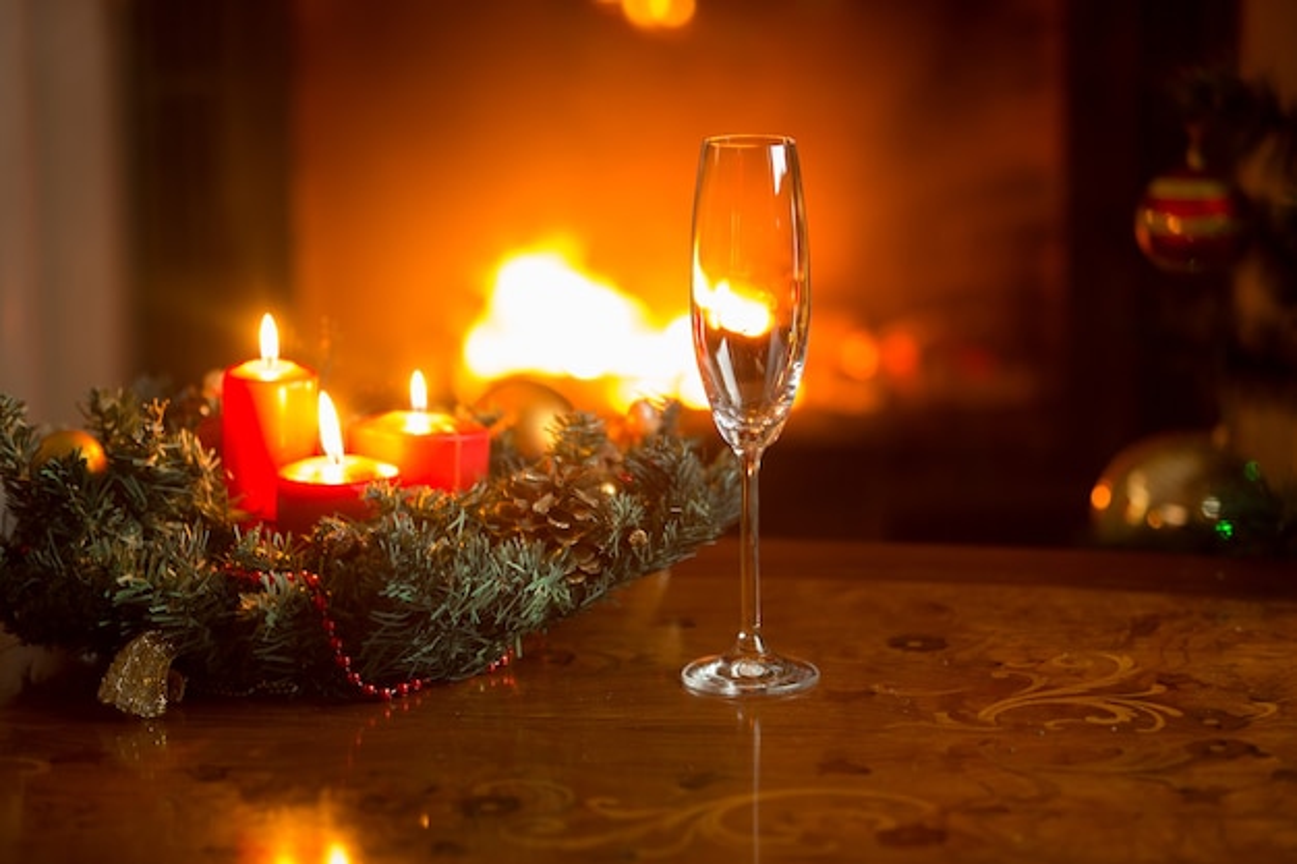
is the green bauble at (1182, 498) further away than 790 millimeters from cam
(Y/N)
Y

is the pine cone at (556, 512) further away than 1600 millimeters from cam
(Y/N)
N

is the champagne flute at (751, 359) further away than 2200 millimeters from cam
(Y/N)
N

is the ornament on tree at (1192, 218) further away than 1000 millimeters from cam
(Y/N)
Y

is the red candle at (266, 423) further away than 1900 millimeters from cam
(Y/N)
N

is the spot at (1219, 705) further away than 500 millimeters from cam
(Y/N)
Y

